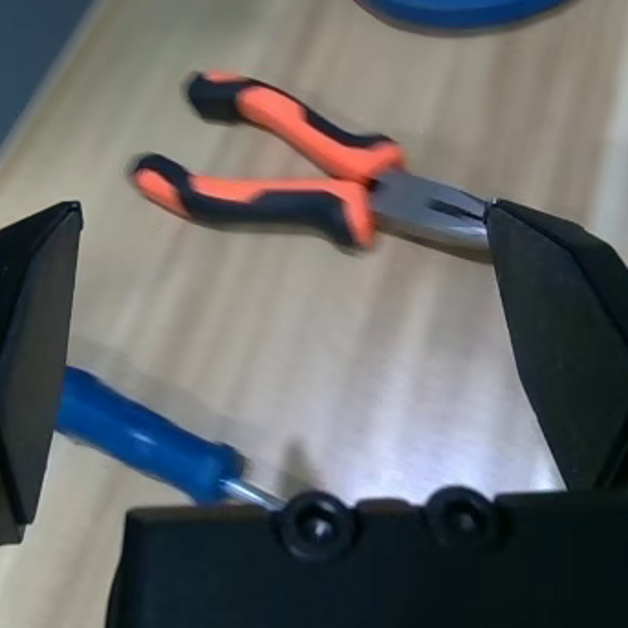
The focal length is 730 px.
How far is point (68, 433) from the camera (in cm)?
23.7
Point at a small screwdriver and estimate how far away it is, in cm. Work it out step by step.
Location: (138, 429)
Endpoints: (152, 477), (178, 426)
Apparent span = √((178 − 152)² + (477 − 426)²) = 57 px
Physical span ≈ 1.7 cm
Distance from the camera = focal length × physical span ÷ apparent span = 730 × 1.7 ÷ 57 = 21.8 cm
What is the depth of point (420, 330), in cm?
24.1
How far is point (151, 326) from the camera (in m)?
0.27
